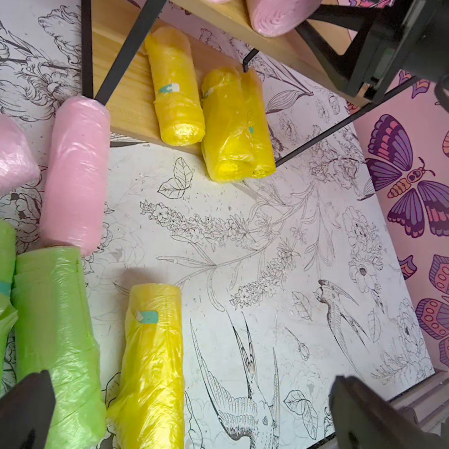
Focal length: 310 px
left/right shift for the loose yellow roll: 36 millimeters to the left.
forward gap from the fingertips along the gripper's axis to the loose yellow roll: 107 millimeters.
